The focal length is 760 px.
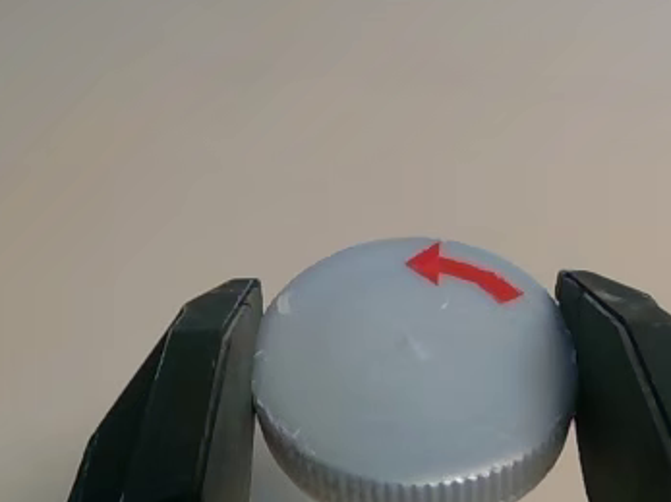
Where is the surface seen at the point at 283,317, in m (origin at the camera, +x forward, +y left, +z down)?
(0.122, 0.008, 0.011)

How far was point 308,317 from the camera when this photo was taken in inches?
4.78

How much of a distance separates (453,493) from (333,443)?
0.69 inches

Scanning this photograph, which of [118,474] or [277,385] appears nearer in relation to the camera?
[118,474]

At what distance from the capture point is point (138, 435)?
3.43 inches

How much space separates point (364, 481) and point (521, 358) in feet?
0.10

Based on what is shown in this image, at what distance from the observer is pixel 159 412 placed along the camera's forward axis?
0.09 m

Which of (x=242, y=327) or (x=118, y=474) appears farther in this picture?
(x=242, y=327)

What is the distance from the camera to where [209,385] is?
0.10 meters

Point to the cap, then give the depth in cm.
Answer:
(414, 383), 11.0 cm

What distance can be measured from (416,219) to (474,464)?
178 millimetres

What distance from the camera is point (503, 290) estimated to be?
12.3cm

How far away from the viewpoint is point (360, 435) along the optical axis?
0.11 meters

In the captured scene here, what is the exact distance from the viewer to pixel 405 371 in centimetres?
11.2

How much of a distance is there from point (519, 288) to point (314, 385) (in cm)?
3.7

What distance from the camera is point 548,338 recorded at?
116 mm

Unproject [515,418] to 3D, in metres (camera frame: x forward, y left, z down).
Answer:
(0.107, -0.025, 0.024)
